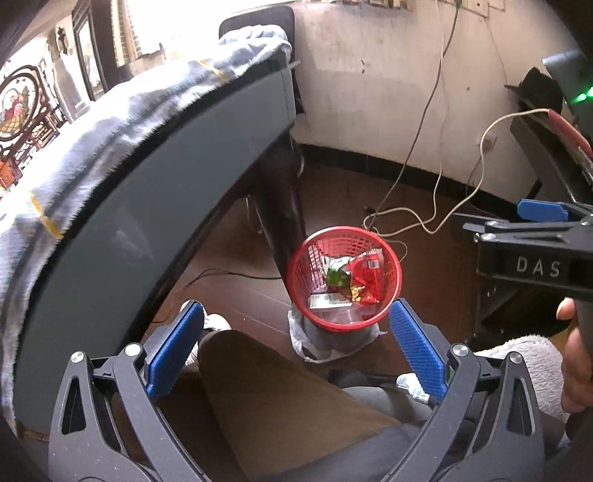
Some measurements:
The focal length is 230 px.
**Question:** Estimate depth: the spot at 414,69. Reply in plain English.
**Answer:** Its depth is about 0.622 m.

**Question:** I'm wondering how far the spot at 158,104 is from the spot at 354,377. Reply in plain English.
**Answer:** Just about 0.373 m.

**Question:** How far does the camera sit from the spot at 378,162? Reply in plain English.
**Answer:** Around 1.060 m.

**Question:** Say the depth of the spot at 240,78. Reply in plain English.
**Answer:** 0.156 m, roughly.

